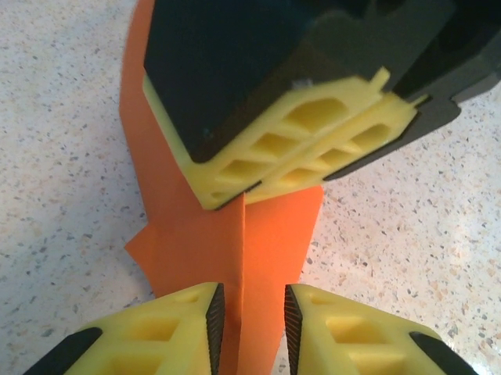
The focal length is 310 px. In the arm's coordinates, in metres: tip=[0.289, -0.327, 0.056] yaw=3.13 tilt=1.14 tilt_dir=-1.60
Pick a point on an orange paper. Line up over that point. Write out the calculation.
Orange paper: at (197, 254)
Where the gripper would land: (250, 331)
Gap right in the picture ≈ -0.020 m
Gap up in the picture ≈ 0.019 m
Picture right, in the arm's axes = (cos(yaw), sin(yaw)) = (cos(3.13), sin(3.13)) = (-1.000, 0.012)
Picture up, in the arm's axes = (-sin(yaw), cos(yaw)) = (-0.012, -1.000)
Move = gap right * picture right + gap up * picture up = -0.020 * (-1.000, 0.012) + 0.019 * (-0.012, -1.000) = (0.020, -0.019) m
Goal = tip + move = (0.289, -0.327) + (0.020, -0.019) = (0.309, -0.346) m
Length of the move = sqrt(0.020^2 + (-0.019)^2) = 0.028 m
Lined up already (within 0.02 m)? 0.028 >= 0.02, so no
